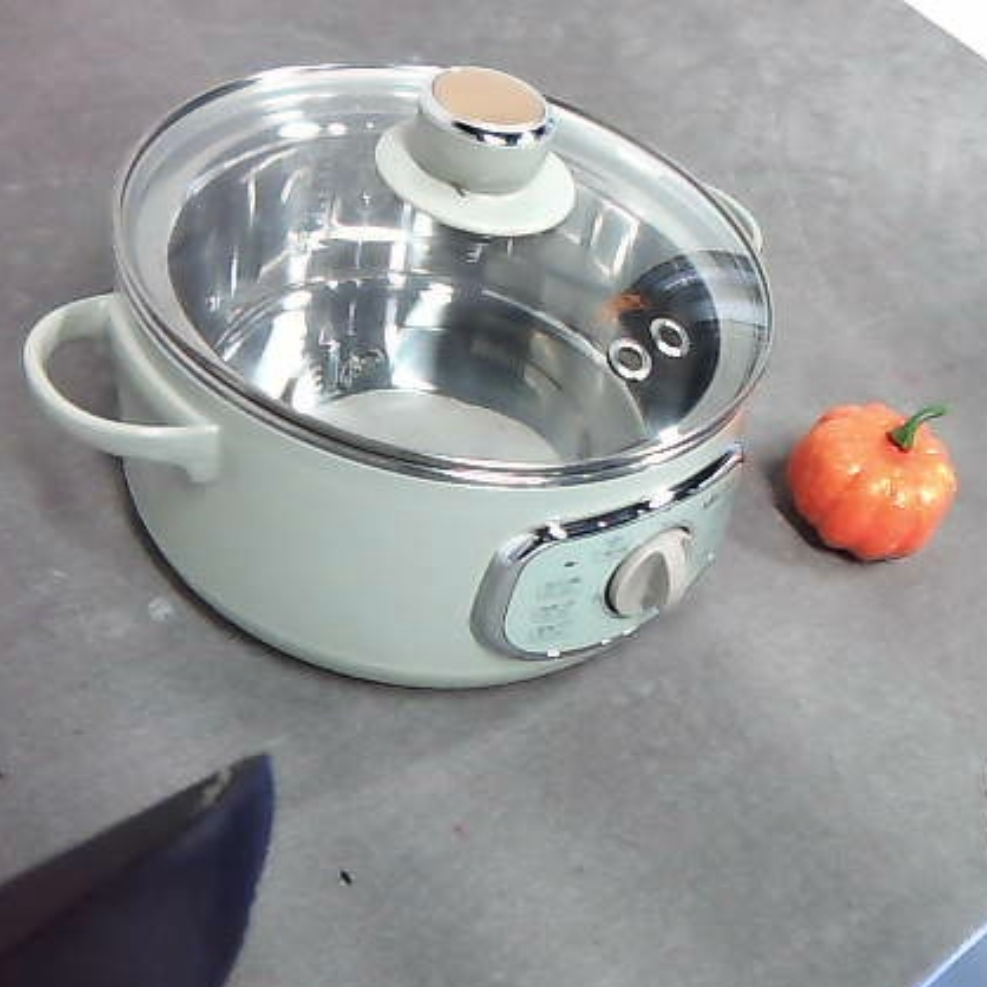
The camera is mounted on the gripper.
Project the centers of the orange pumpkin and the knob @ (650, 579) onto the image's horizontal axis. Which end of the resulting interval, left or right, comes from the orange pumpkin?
right
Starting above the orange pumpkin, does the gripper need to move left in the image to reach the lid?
yes
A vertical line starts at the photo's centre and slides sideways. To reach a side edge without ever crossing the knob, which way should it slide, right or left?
left
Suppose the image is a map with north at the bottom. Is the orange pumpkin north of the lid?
yes
